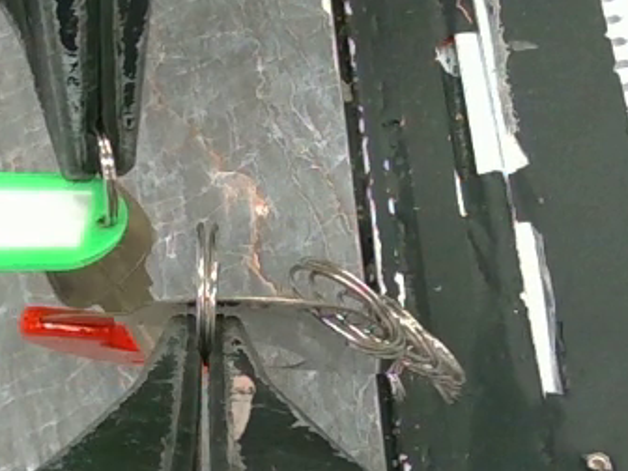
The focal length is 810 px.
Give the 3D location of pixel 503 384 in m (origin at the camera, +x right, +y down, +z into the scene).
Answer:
(0.075, 0.060, 0.339)

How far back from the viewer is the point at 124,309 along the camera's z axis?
0.16m

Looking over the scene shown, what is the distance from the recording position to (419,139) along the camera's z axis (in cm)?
37.4

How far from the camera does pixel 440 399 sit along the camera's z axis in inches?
13.44

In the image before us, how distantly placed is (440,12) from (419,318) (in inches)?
5.73

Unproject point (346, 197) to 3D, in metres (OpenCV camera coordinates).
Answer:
(0.014, -0.017, 0.372)

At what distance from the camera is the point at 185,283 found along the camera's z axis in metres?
0.37

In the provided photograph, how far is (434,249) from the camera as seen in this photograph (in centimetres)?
35.9

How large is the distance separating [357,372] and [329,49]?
155 millimetres

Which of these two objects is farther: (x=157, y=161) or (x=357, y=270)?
(x=157, y=161)

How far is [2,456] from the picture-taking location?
1.195 feet

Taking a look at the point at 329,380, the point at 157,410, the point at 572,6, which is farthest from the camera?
the point at 572,6

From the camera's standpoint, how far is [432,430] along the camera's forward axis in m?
0.34

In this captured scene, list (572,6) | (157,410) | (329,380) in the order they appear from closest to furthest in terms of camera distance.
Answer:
(157,410) < (329,380) < (572,6)

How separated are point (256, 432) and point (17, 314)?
12.64 inches

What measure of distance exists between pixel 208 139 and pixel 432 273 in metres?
0.12

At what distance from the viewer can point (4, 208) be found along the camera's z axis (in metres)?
0.14

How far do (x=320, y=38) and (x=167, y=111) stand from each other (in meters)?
0.08

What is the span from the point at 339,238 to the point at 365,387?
6.7 cm

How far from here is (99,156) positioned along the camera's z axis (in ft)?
0.47

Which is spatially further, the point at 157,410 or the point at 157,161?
the point at 157,161

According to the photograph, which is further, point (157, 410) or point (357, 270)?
point (357, 270)

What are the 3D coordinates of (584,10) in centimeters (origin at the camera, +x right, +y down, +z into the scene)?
(11.8, -10.0, 37.5)
